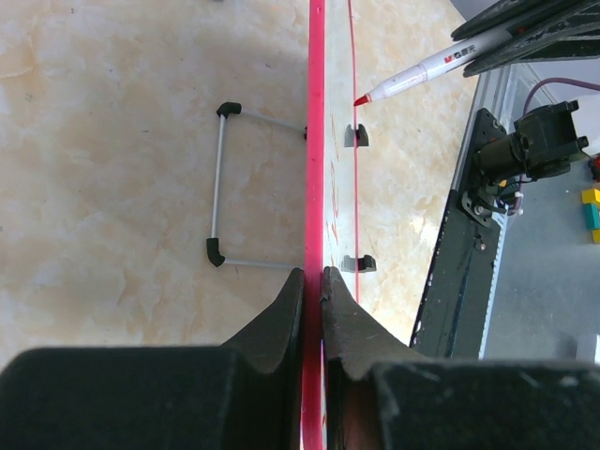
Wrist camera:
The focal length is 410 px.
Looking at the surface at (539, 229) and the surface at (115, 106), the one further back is the surface at (539, 229).
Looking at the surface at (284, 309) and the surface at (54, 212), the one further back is the surface at (54, 212).
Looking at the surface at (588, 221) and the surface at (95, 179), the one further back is the surface at (588, 221).
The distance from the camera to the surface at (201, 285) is 0.351 m.
